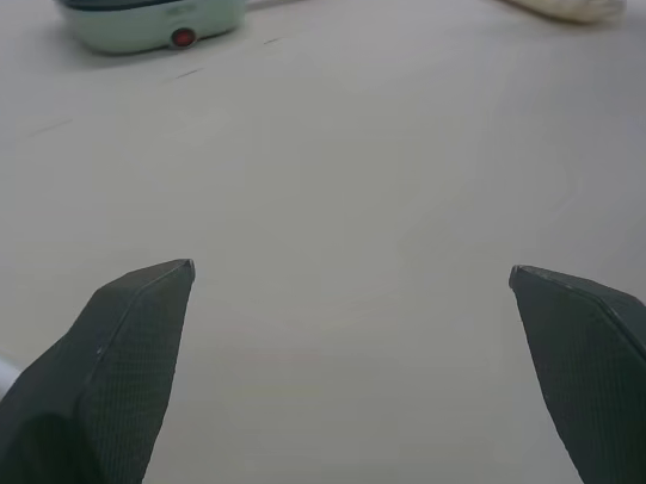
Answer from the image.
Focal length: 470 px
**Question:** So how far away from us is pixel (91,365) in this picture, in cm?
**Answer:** 6.0 cm

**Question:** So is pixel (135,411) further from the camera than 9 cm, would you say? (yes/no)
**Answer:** no

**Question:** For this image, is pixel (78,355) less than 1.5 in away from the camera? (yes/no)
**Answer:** no

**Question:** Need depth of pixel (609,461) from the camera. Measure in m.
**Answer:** 0.067 m

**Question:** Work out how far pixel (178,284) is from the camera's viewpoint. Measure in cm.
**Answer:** 9.1 cm

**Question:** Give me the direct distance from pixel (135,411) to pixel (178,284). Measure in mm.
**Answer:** 28 mm

